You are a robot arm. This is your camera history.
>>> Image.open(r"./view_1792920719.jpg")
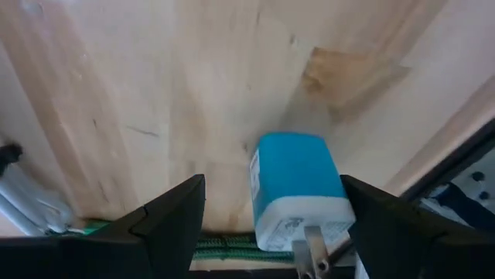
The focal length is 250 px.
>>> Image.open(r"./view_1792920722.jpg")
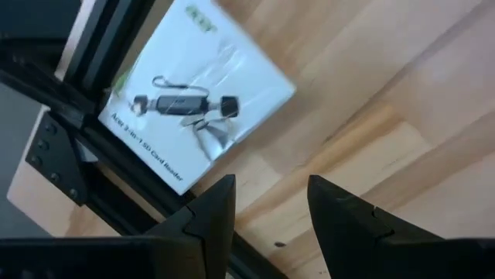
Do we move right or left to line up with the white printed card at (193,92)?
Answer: left
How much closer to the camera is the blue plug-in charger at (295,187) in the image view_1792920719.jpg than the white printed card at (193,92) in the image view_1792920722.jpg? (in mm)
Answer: 67mm
